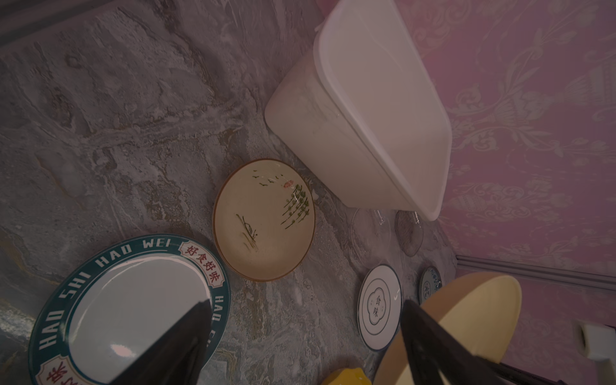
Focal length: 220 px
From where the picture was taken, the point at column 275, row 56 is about 412 mm away.
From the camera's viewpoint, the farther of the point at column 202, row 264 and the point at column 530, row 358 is the point at column 530, row 358.
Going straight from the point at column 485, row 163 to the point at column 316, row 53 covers 597 mm.
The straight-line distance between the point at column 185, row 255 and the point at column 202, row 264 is 25 mm.
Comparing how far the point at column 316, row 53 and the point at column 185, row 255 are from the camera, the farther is the point at column 185, row 255.
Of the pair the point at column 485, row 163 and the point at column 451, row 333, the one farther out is the point at column 485, row 163.
